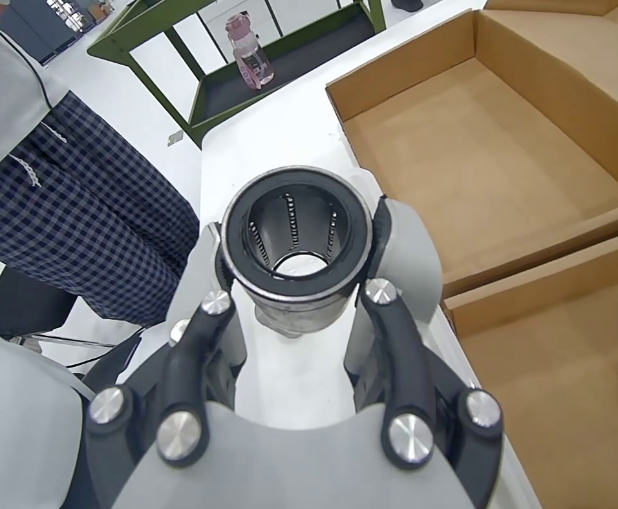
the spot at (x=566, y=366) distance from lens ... 0.22 m.
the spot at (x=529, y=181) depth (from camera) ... 0.29 m.
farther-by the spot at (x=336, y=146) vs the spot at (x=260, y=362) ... 0.10 m.
